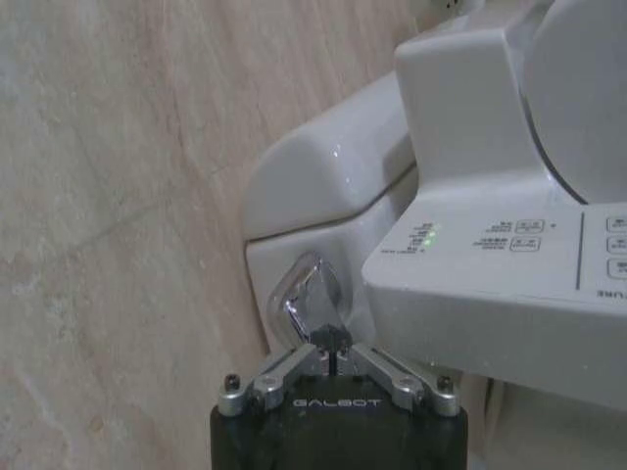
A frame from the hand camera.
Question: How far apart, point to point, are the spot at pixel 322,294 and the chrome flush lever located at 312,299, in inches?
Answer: 0.4 inches.

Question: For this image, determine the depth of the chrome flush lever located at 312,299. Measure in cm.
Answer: 24.2 centimeters.

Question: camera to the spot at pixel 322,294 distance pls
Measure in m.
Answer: 0.248 meters.

